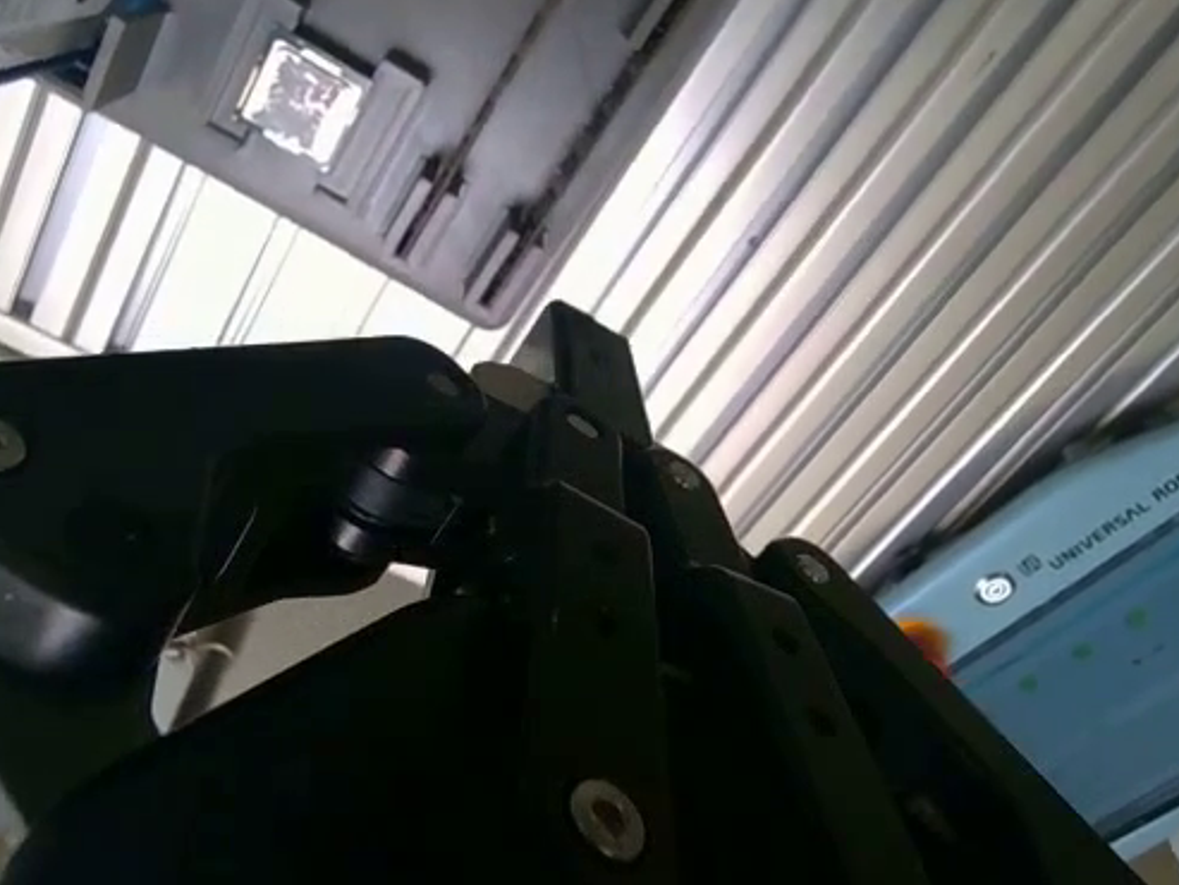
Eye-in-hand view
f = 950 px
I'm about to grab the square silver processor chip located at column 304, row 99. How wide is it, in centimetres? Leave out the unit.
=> 3.7
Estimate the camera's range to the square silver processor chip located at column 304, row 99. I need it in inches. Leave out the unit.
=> 12.8
